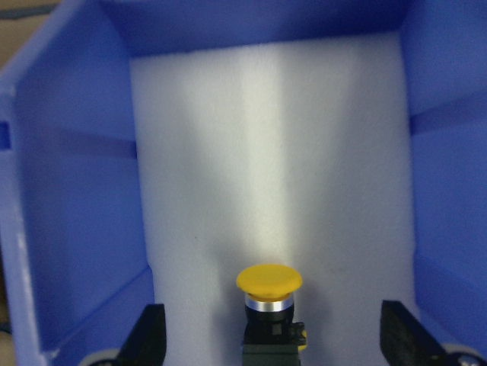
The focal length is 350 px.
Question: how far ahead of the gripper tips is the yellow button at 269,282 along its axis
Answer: roughly 0.070 m

